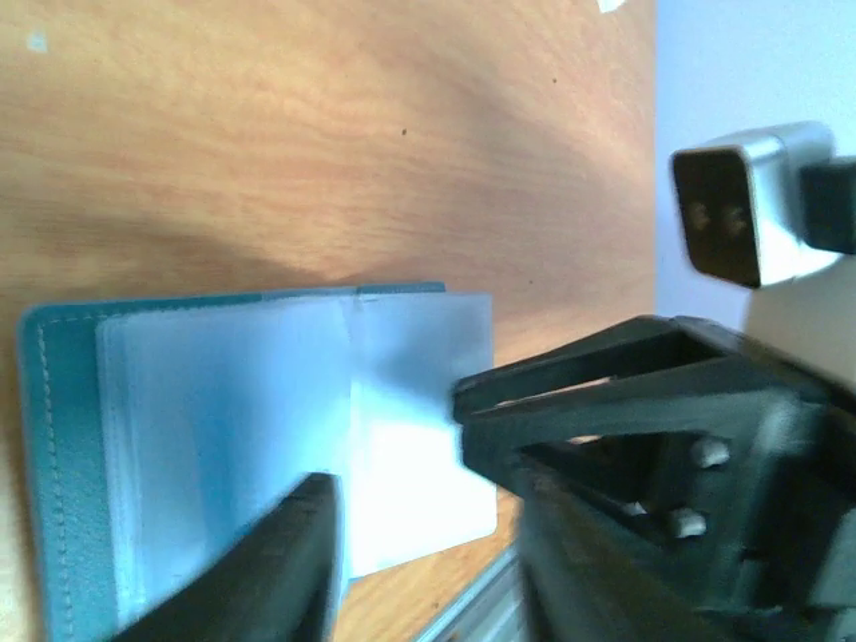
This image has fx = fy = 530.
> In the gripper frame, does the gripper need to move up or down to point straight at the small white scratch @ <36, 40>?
Up
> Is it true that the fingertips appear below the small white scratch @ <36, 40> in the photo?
Yes
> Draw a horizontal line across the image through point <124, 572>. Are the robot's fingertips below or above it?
Above
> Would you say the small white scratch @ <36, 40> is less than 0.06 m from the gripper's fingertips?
No
